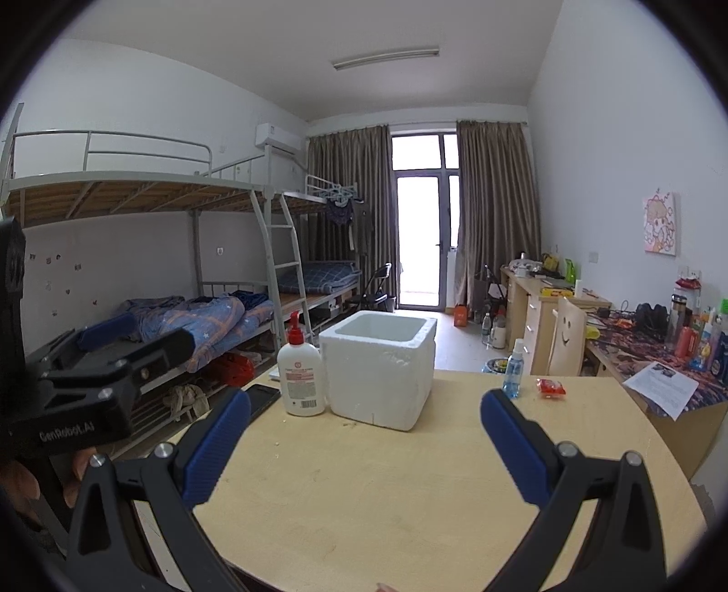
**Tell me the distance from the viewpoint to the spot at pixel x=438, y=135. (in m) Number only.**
3.37

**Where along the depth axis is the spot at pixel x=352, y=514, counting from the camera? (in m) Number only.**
0.28

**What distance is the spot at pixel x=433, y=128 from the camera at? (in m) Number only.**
3.28

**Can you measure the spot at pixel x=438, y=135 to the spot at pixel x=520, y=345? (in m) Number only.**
3.95

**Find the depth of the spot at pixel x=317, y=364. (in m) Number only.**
0.48

